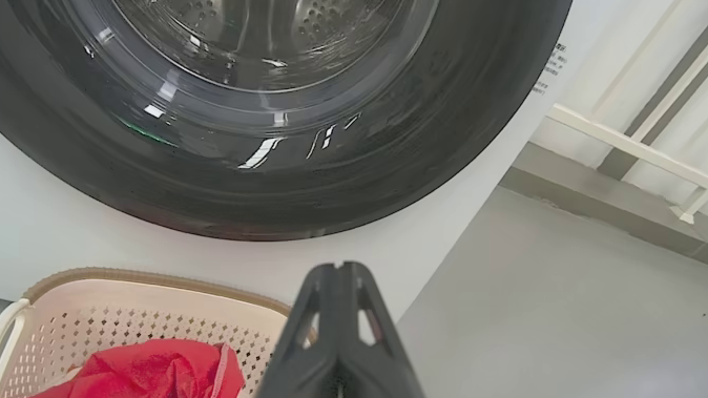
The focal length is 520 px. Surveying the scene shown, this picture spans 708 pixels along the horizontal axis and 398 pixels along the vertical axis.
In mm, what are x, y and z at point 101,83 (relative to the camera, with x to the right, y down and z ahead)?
(-213, -97, 427)

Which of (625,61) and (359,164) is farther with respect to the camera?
(625,61)

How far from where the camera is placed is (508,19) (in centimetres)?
39.3

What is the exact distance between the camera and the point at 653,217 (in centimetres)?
168.1

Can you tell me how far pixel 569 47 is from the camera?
1.477 feet

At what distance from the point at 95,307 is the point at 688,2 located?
1702mm

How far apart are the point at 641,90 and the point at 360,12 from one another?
4.874ft

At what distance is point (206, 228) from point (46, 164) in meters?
0.146

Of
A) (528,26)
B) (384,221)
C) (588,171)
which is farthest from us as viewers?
(588,171)

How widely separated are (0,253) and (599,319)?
109.4 cm

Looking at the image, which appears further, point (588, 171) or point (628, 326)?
point (588, 171)

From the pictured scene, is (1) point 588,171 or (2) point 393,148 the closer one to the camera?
(2) point 393,148

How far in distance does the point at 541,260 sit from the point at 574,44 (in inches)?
34.01

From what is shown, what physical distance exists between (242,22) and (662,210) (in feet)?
5.751

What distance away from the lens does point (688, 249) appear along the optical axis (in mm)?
1700

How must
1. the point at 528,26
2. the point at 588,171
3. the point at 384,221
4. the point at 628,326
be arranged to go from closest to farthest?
the point at 528,26 < the point at 384,221 < the point at 628,326 < the point at 588,171

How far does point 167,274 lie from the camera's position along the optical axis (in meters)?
0.569

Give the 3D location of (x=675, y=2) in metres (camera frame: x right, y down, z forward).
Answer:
(0.897, -0.547, 1.394)

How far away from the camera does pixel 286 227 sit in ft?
1.618

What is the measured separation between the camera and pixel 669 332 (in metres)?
1.196

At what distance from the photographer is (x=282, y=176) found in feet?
1.547

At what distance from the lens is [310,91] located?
19.18 inches

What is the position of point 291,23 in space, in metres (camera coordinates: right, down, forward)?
(-0.056, -0.157, 0.458)
